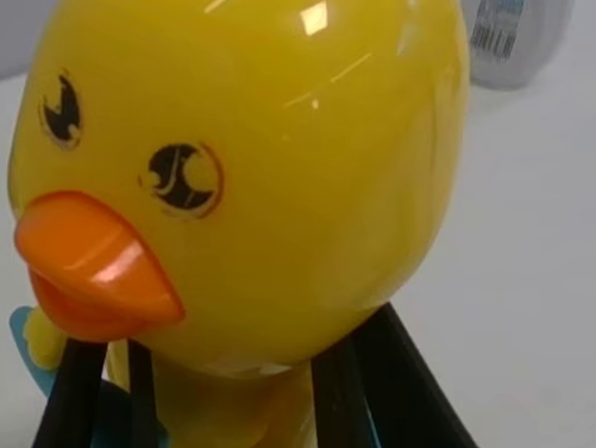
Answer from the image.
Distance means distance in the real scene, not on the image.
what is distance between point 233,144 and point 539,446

Roughly 20.2 centimeters in a straight line.

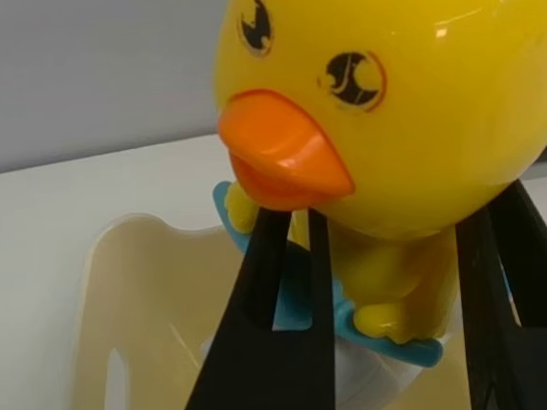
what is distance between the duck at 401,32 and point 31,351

Roughly 28.2 centimeters in a straight line.

